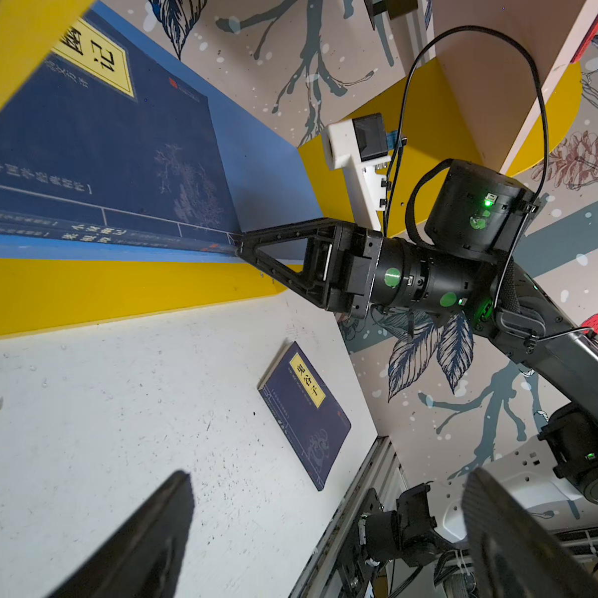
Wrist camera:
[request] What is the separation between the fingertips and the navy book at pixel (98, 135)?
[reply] 19.6 centimetres
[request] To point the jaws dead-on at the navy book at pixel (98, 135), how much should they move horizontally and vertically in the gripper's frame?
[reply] left 11.9 centimetres and up 7.7 centimetres
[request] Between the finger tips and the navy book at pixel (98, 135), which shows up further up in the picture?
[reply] the navy book at pixel (98, 135)
